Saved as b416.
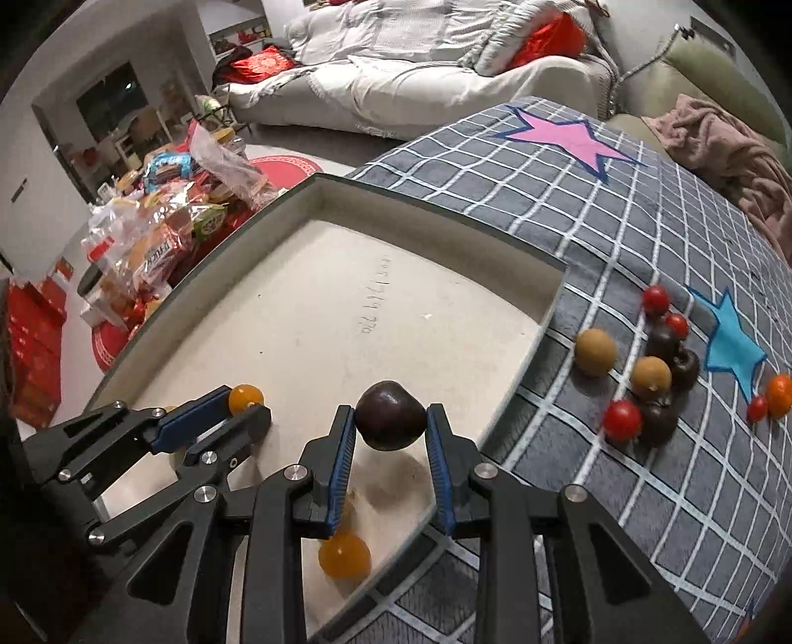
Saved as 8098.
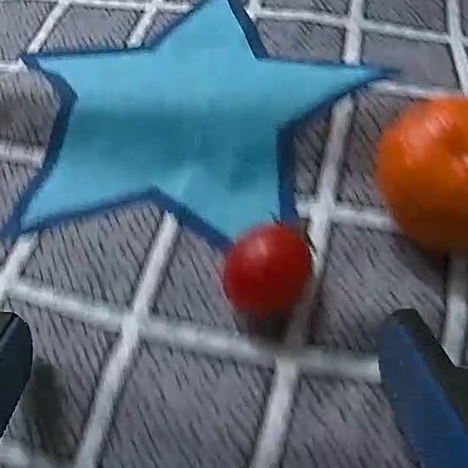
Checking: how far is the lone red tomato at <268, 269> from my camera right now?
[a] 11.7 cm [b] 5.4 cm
[a]
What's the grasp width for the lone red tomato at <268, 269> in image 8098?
1.9 cm
